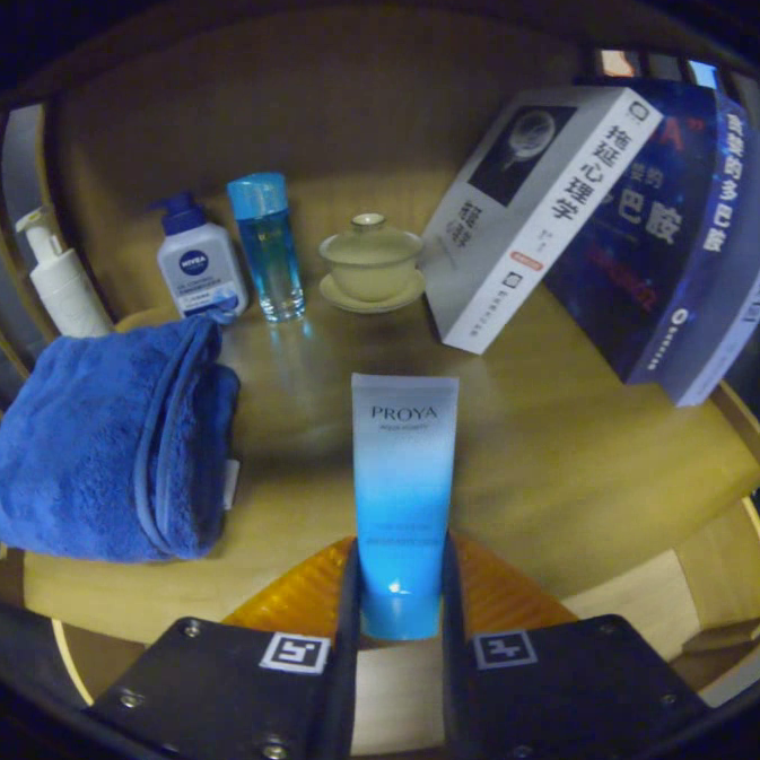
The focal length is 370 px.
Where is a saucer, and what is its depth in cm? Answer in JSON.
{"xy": [403, 298], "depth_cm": 27.9}
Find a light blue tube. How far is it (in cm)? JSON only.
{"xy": [403, 405], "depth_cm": 11.8}
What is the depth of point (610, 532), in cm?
16.3
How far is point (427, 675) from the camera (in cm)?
11.9
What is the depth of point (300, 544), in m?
0.16
